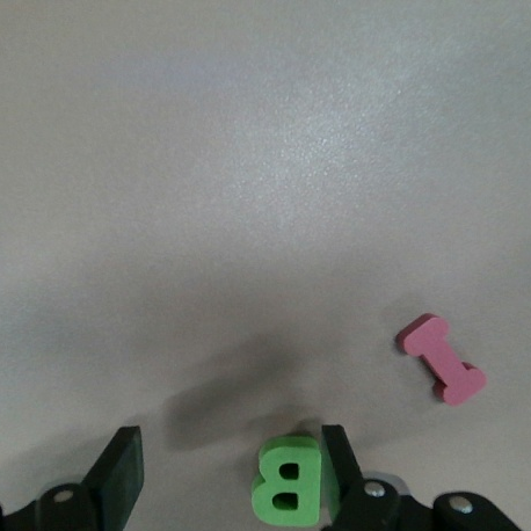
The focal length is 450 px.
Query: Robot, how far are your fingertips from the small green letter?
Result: The gap is 0.030 m.
